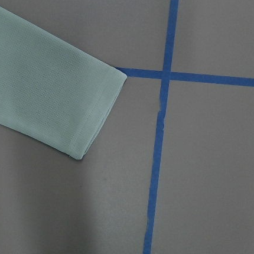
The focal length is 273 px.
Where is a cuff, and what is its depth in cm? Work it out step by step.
Pixel: (97, 113)
Edge pixels: (73, 158), (118, 70)
Size in the image = √((118 − 73)² + (158 − 70)²) = 99 px
Physical size ≈ 12.4 cm
Distance from the camera = focal length × physical size ÷ size in the image = 273 × 12.4 ÷ 99 = 34.2 cm
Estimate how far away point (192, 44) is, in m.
0.33
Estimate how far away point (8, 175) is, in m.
0.36
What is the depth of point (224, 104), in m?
0.34
